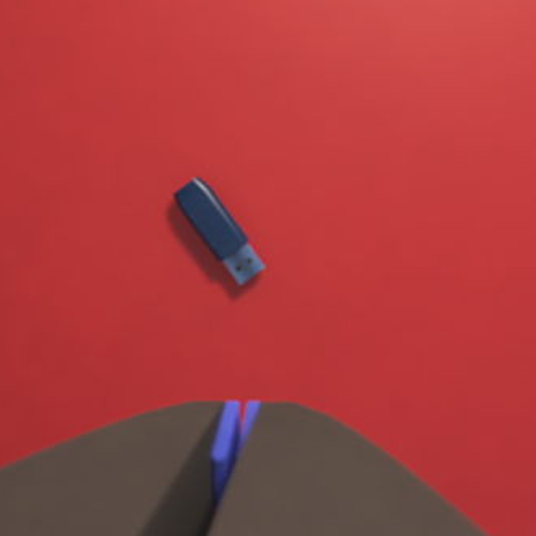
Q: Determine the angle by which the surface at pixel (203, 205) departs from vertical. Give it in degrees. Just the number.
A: 89
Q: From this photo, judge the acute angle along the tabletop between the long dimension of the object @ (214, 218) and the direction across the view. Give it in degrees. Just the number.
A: 54
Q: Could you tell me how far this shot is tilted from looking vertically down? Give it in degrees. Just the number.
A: 5
